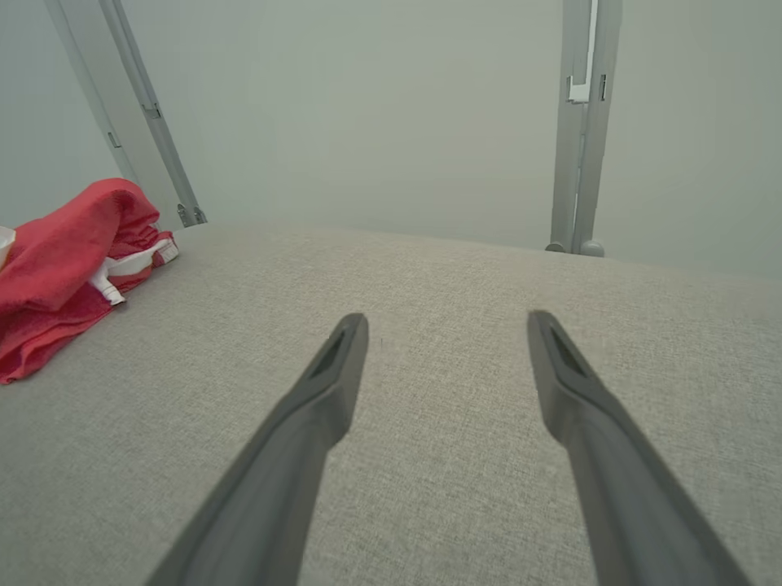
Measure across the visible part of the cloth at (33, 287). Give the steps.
Physical size ≈ 8.8 cm
Endpoints: (8, 256), (74, 337)
Size in the image = √((74 − 8)² + (337 − 256)²) = 104 px
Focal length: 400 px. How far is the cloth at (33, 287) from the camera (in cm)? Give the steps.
Depth = focal length × physical size / size in the image = 400 × 8.8 / 104 = 33.8 cm
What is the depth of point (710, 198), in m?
0.594
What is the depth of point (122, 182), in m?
0.412
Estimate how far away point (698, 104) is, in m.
0.540
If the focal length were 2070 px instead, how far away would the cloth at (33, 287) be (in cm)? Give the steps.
Depth = focal length × physical size / size in the image = 2070 × 8.8 / 104 = 175.2 cm
